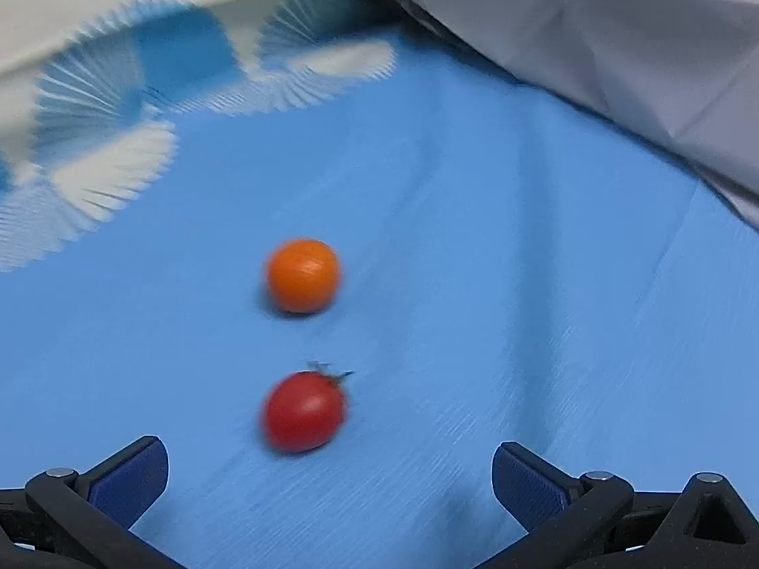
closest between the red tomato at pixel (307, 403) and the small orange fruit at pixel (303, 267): The red tomato
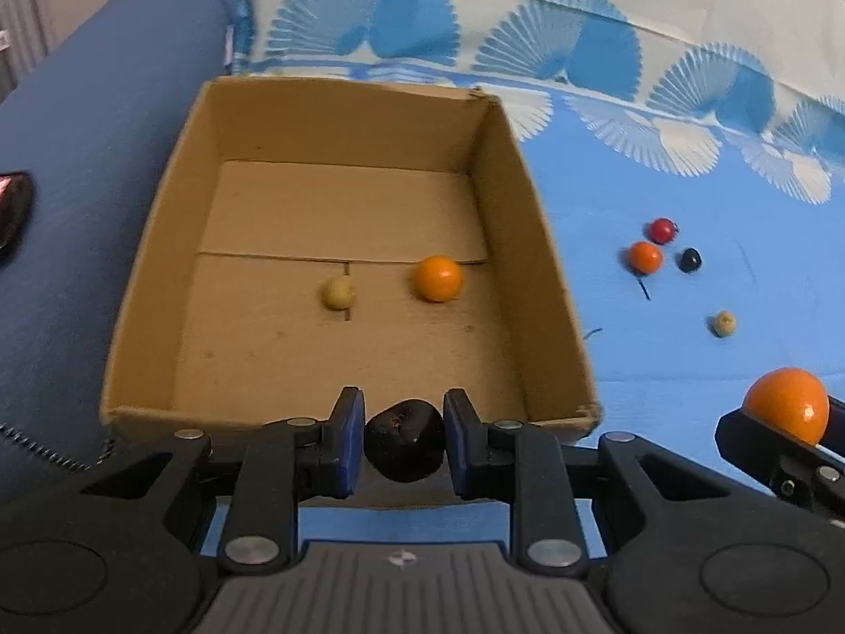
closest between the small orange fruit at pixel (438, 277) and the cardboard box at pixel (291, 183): The small orange fruit
